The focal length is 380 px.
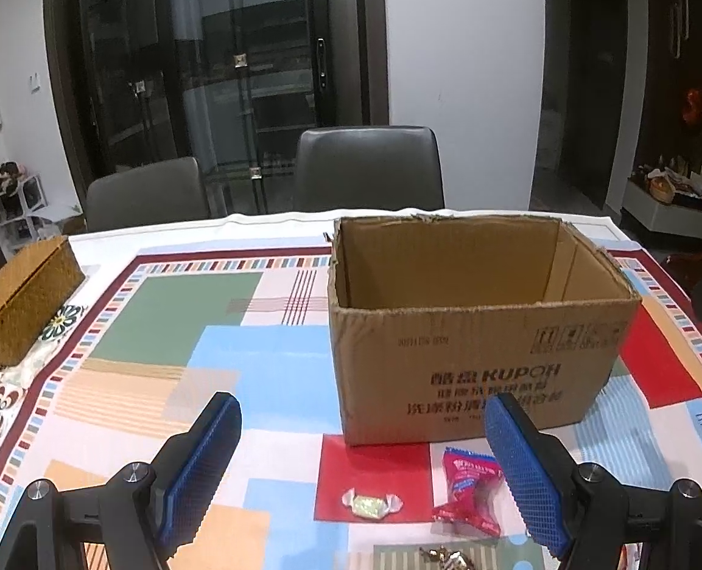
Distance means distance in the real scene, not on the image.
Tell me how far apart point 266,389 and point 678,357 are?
0.509m

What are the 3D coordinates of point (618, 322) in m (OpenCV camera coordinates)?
(0.194, 0.026, 0.220)

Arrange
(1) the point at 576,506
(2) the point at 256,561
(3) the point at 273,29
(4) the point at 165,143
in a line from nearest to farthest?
1. (1) the point at 576,506
2. (2) the point at 256,561
3. (3) the point at 273,29
4. (4) the point at 165,143

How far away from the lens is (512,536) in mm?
221

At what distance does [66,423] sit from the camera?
32.2 centimetres

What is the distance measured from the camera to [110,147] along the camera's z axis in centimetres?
154.0

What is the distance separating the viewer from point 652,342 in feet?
1.204

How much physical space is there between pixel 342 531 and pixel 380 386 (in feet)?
0.401

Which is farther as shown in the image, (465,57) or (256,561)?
(465,57)

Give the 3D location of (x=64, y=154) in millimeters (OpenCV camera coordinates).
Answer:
(-1440, -667, 1392)

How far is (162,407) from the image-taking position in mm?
348

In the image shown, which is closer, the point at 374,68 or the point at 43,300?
the point at 43,300

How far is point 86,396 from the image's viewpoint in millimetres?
358

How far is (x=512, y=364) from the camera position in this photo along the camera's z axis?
9.52 inches

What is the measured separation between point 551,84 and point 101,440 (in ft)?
12.486

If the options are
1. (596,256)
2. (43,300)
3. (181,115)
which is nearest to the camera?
(596,256)

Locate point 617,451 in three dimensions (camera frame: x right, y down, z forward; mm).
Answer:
(252, 156, 263)

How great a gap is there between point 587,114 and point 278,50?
103.74 inches

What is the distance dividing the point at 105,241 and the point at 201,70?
0.979 metres

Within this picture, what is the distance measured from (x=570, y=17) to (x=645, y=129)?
4.921 ft

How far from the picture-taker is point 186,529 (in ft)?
0.219

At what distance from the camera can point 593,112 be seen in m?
2.348

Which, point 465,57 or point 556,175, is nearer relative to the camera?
point 465,57
